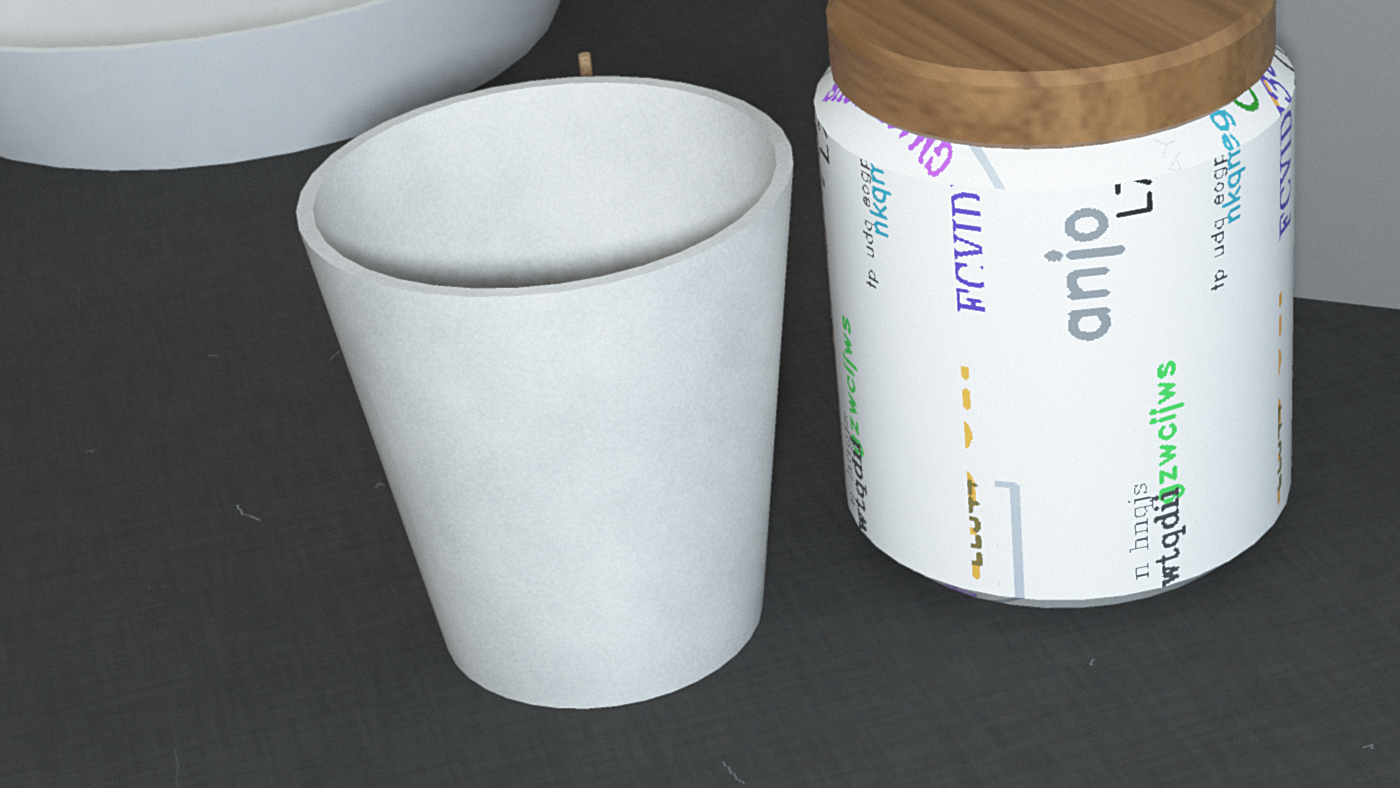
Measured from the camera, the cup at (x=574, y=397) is 48.1 centimetres away.
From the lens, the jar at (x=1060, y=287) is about 49.8 centimetres away.
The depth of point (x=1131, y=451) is 51.6 centimetres.
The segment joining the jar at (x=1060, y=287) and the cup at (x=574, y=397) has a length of 8.9 centimetres.
